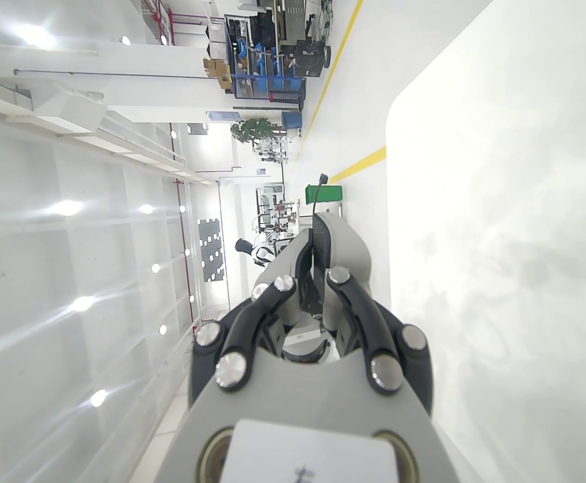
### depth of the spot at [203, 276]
6908 mm, roughly.

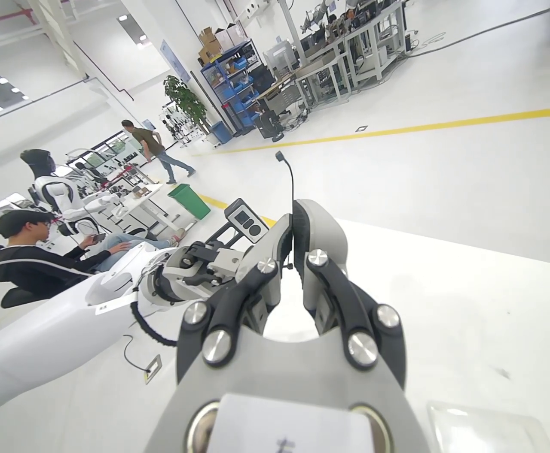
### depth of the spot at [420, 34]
3592 mm, roughly.

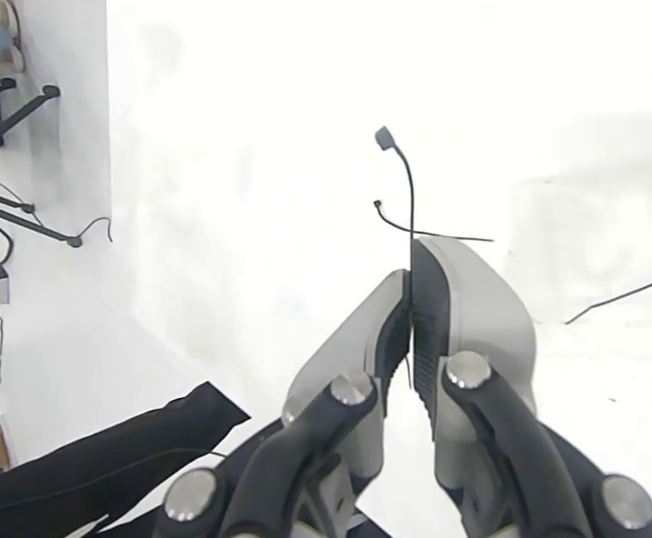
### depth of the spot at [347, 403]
80 mm, roughly.

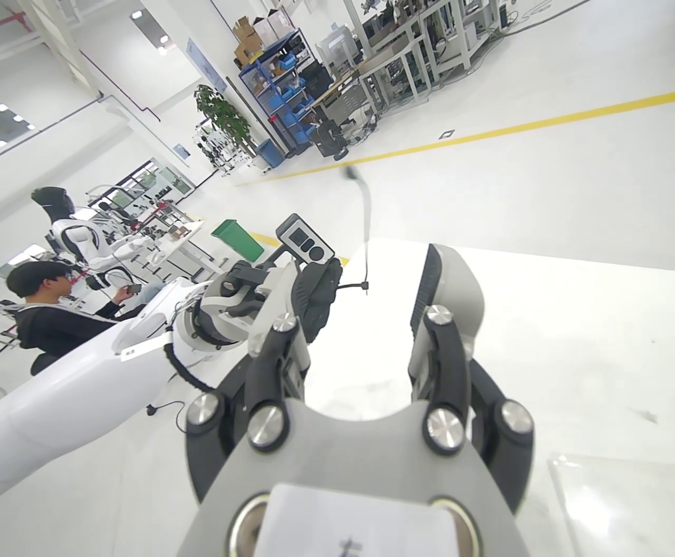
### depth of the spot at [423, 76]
3163 mm, roughly.

